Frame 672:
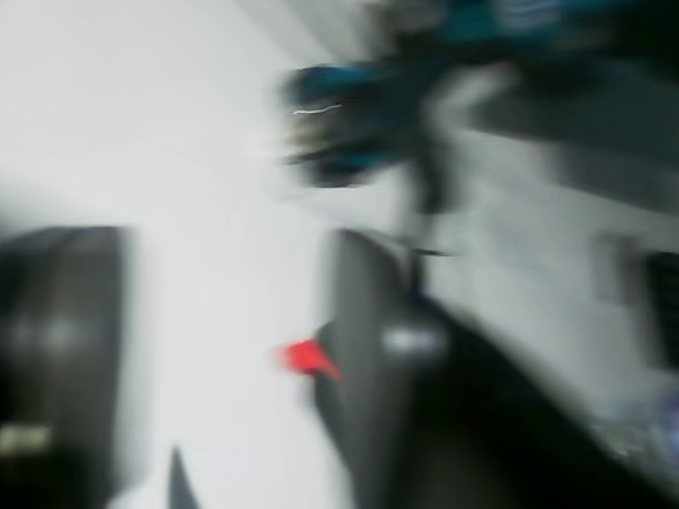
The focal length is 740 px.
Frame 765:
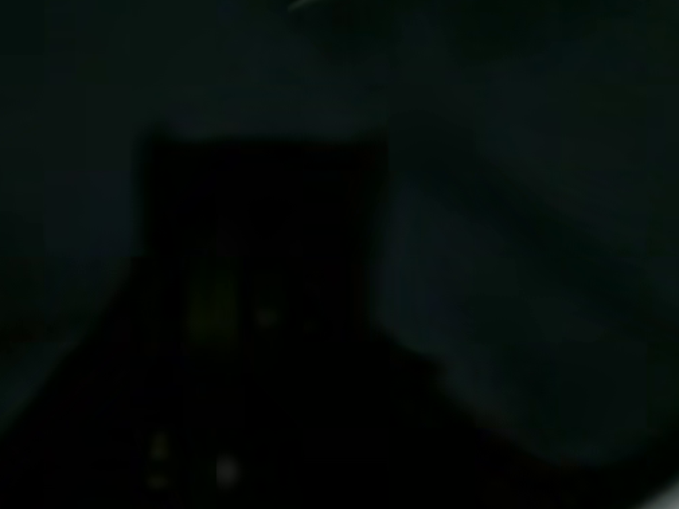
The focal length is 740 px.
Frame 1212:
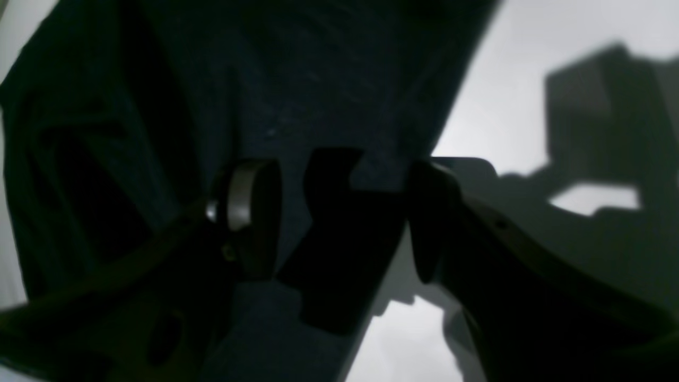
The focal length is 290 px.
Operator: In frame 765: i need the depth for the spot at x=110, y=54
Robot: Looks like 5.6 in.
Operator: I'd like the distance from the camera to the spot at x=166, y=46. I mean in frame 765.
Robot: About 5.7 in.
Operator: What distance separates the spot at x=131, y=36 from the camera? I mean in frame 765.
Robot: It's about 5.6 in away.
